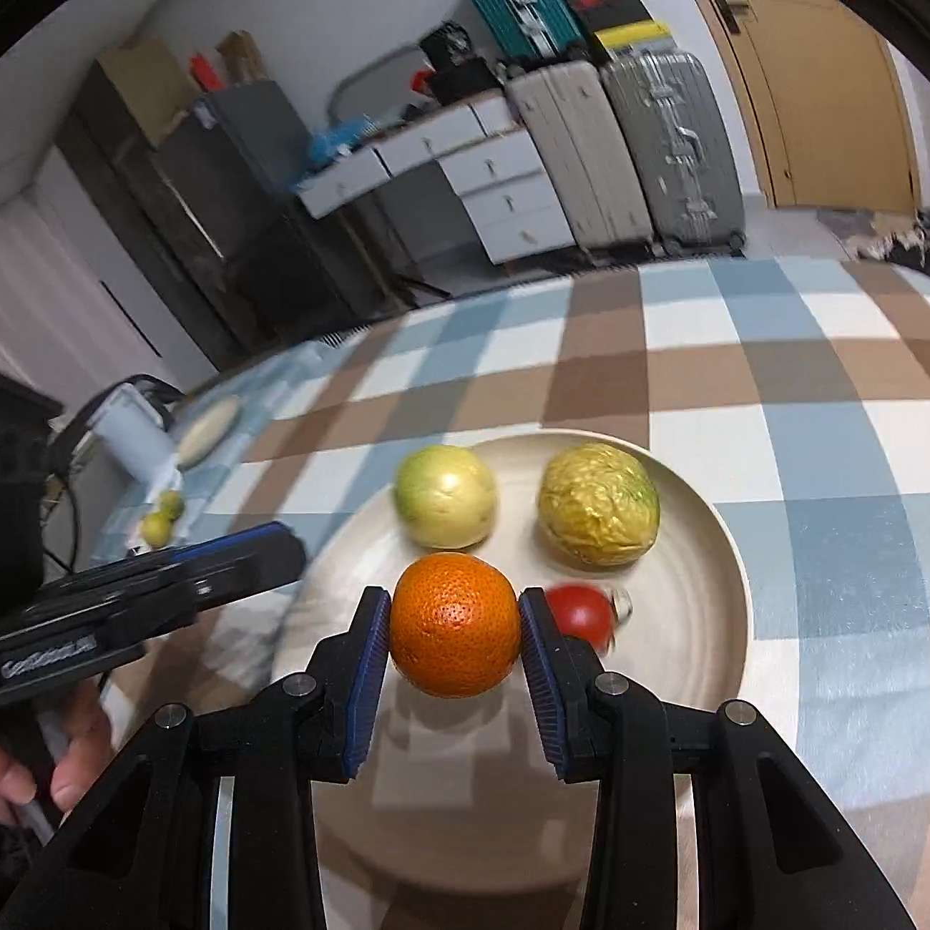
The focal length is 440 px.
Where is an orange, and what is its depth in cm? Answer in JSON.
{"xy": [453, 624], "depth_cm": 10.7}
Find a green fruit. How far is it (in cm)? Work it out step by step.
Position in the image: (446, 488)
Edges: (393, 497), (496, 497)
Apparent size = 496 - 393 = 103 px
Actual size ~ 4.6 cm
Distance from the camera = focal length * actual size / apparent size = 440 * 4.6 / 103 = 19.7 cm
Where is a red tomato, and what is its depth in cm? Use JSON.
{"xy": [581, 608], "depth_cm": 13.4}
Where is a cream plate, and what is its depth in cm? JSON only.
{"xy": [458, 802], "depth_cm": 13.5}
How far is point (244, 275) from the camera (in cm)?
185.8
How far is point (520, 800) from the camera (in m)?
0.126
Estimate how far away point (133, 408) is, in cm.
86.2
